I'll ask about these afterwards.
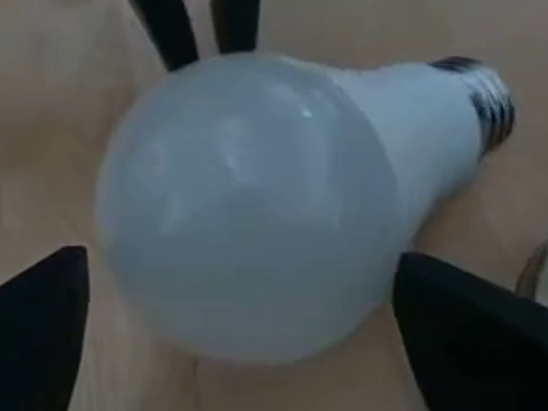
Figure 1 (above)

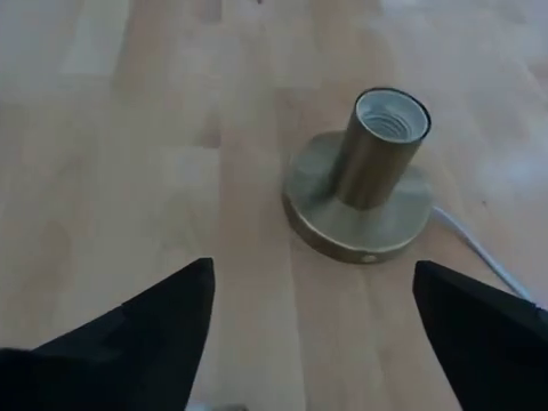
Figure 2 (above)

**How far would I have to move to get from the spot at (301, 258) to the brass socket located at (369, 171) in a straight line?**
6.7 cm

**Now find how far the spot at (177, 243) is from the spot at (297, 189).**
8.1 cm

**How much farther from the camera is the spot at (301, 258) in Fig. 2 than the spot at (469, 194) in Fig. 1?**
6.5 cm

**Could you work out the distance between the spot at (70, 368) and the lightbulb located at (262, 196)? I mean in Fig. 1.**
4.0 cm

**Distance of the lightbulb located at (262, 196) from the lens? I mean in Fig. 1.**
9.9 cm

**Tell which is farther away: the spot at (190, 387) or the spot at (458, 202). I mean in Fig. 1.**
the spot at (458, 202)

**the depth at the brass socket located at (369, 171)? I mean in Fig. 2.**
20.7 cm

